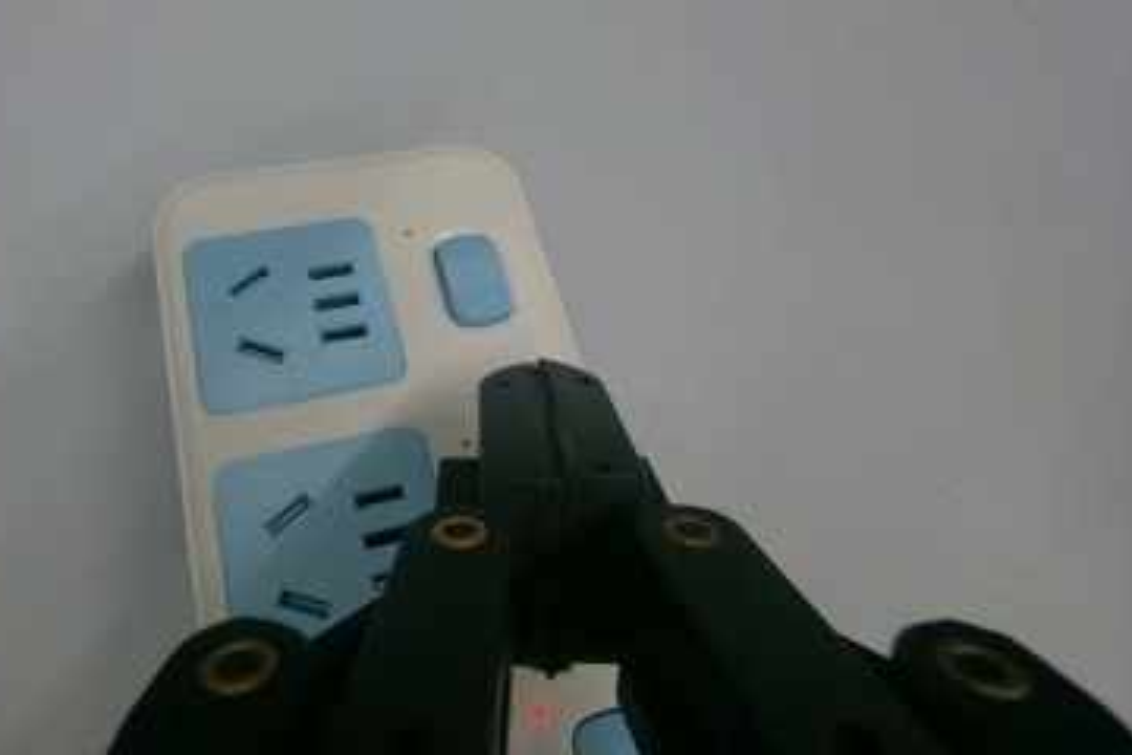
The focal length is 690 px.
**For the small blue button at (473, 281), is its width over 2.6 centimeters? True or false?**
False

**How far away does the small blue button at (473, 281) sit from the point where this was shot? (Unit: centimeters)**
12.5 centimeters

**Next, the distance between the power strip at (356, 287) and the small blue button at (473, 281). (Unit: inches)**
0.8 inches

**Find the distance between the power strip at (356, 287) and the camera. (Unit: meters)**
0.122 meters

